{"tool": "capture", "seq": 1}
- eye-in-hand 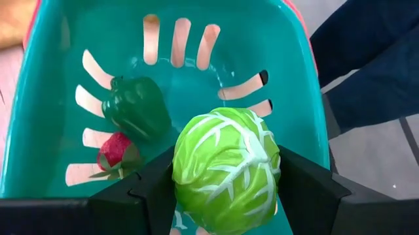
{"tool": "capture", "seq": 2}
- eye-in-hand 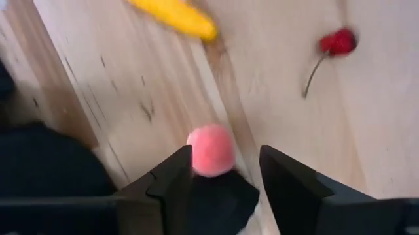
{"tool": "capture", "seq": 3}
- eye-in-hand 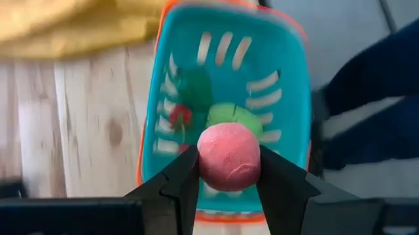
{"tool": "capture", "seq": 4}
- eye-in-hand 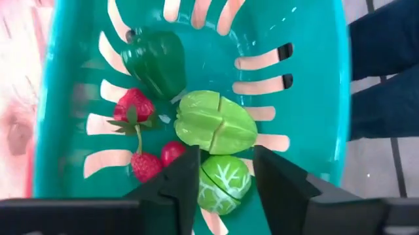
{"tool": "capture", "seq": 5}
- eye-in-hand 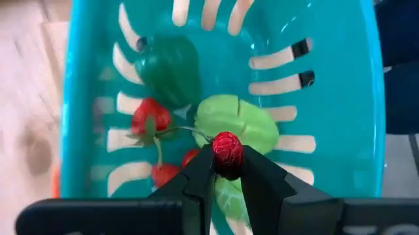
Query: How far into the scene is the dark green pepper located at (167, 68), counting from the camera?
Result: 15.2 centimetres.
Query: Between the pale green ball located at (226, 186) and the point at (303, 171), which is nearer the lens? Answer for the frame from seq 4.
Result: The point at (303, 171).
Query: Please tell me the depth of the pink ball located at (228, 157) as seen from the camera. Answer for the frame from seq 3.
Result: 9.3 centimetres.
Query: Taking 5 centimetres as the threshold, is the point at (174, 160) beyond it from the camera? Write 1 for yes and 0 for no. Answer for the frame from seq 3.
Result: 1
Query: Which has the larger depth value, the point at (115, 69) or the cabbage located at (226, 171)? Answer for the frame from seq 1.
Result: The point at (115, 69).
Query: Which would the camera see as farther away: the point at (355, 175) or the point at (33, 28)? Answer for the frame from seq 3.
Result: The point at (355, 175).
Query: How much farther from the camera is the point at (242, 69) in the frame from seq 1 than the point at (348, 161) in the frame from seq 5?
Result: 7.5 centimetres.
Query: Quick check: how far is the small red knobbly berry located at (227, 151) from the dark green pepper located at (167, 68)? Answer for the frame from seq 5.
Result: 8.4 centimetres.
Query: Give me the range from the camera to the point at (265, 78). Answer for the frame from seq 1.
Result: 18.4 centimetres.
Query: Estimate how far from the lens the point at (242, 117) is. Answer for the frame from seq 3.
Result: 27.9 centimetres.
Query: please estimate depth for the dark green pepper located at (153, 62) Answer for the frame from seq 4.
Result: 15.9 centimetres.
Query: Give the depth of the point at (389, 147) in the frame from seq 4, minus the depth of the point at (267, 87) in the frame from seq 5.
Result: 130.1 centimetres.
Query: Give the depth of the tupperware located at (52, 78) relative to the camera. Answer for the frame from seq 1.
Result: 10.9 centimetres.
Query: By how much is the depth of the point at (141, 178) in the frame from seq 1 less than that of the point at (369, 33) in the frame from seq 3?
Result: 149.8 centimetres.
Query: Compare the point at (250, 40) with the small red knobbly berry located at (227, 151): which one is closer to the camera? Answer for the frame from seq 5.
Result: The small red knobbly berry located at (227, 151).
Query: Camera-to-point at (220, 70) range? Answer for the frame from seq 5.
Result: 20.7 centimetres.
